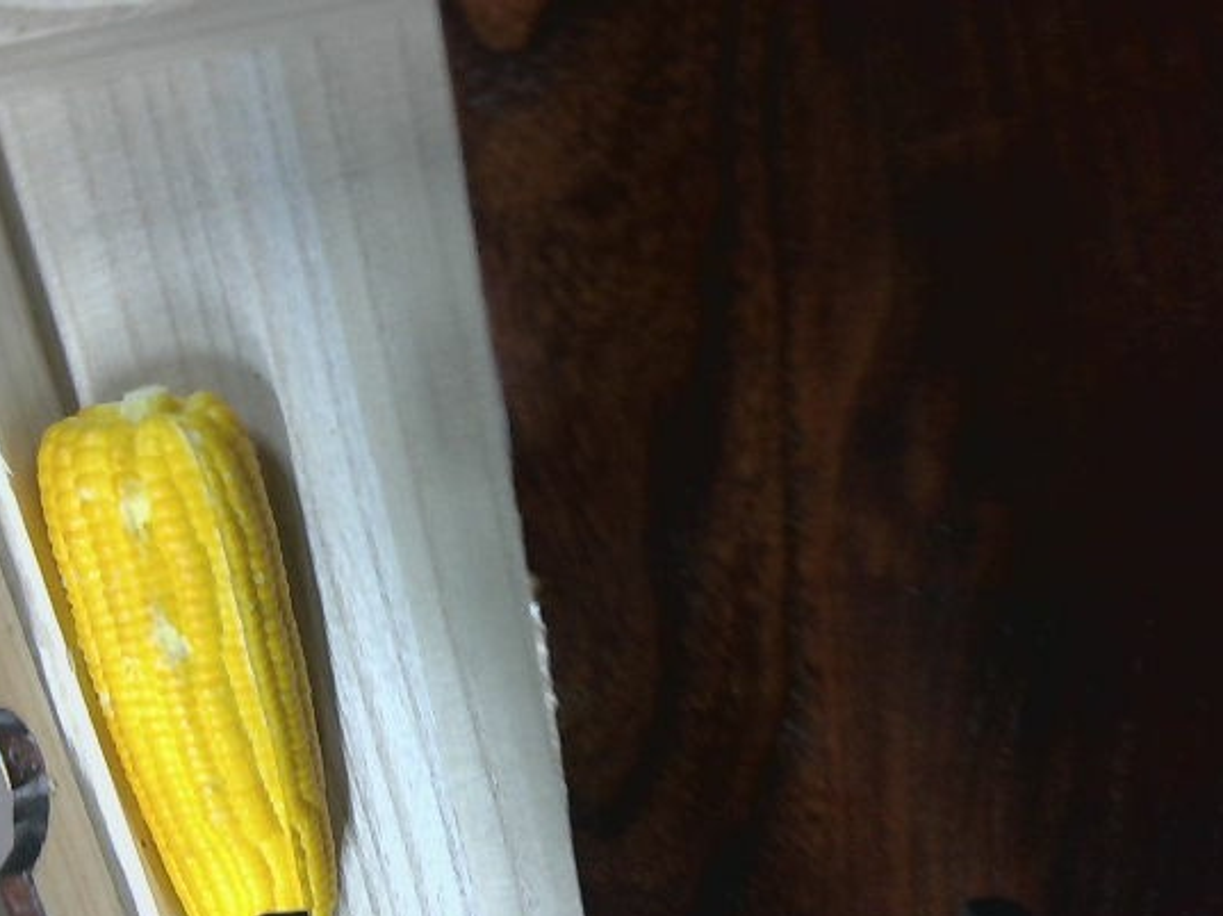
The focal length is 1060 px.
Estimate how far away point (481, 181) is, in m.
0.192
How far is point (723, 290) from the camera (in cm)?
19.6
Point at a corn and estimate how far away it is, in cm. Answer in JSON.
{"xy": [162, 534], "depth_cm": 26.2}
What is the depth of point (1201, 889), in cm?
23.5
